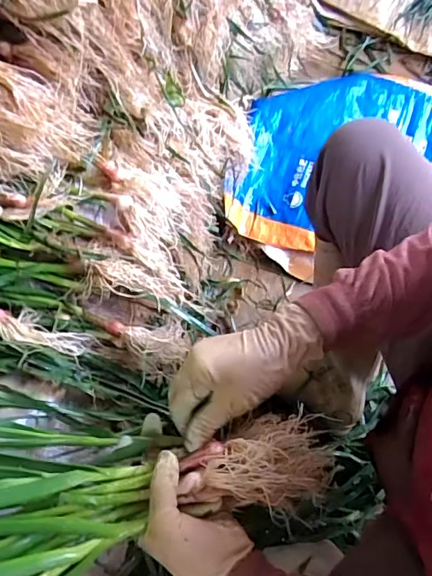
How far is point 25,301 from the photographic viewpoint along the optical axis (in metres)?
0.544

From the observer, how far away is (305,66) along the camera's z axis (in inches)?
46.30

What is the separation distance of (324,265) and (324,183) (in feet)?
0.350

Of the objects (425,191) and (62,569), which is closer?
(62,569)

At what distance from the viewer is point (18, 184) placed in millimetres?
529

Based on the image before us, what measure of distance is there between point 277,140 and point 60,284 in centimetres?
60.7

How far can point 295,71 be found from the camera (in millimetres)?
1170

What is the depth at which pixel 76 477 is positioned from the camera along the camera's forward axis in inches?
14.88

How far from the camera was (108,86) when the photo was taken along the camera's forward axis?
1.946ft

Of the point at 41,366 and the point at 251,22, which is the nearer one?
the point at 41,366

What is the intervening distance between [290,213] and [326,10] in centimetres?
67.2

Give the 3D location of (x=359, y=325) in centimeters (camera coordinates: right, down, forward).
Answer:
(12.0, 3.2, 39.0)

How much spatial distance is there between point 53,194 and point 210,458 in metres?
0.338

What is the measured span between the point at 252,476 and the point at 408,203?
343 millimetres

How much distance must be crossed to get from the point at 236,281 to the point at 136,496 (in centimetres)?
56.7

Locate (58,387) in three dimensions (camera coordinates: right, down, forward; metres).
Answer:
(-0.178, 0.113, 0.538)

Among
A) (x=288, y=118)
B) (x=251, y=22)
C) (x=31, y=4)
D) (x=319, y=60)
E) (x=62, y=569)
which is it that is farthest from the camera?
(x=319, y=60)

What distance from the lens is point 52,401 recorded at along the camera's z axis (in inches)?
20.67

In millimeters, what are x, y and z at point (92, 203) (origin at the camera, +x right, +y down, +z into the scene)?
(-144, -98, 565)

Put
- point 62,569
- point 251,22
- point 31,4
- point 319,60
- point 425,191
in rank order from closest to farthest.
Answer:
point 62,569 → point 31,4 → point 425,191 → point 251,22 → point 319,60

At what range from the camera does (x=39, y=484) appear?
1.211ft

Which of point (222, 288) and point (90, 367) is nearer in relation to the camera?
point (90, 367)

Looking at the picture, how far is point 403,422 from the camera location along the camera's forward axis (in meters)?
0.426
